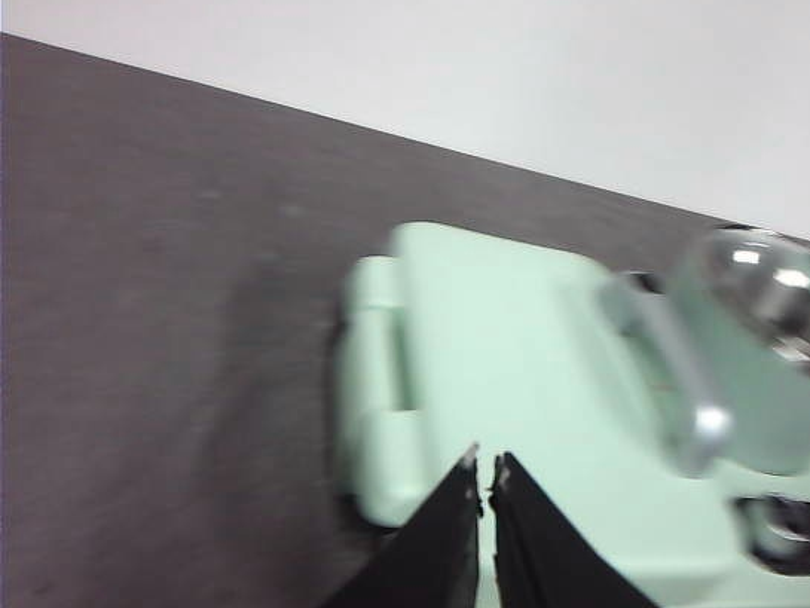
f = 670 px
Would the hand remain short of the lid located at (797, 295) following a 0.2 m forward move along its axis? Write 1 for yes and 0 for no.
1
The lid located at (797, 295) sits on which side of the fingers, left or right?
right
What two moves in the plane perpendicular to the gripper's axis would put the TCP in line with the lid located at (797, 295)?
right by 0.195 m / down by 0.068 m
